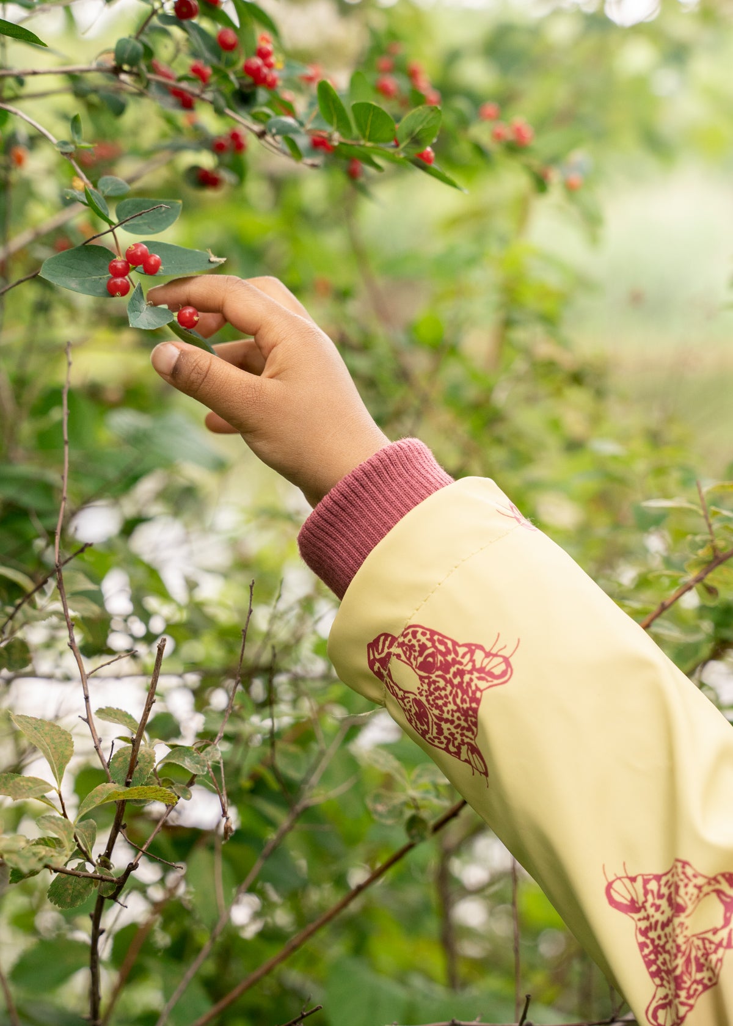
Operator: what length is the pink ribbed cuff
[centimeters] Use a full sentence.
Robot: The length of the pink ribbed cuff is about 7.5 centimeters.
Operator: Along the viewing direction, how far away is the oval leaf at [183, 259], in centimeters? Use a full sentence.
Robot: The picture puts the oval leaf at [183, 259] at a depth of 39.7 centimeters.
